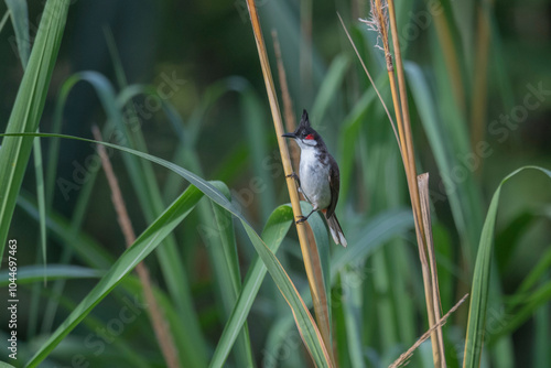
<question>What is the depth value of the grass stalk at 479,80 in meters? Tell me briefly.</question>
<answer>1.47 m, roughly.</answer>
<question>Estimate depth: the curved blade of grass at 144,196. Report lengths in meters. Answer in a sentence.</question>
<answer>The curved blade of grass at 144,196 sits about 1.27 m away.</answer>
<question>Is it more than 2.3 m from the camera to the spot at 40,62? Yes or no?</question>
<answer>no</answer>
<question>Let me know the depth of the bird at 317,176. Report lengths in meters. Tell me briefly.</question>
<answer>1.37 m from the camera.</answer>
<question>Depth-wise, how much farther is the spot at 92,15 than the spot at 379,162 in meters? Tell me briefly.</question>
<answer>Around 0.57 m, I think.</answer>
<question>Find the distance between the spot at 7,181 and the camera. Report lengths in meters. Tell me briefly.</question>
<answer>Close to 0.98 m.</answer>
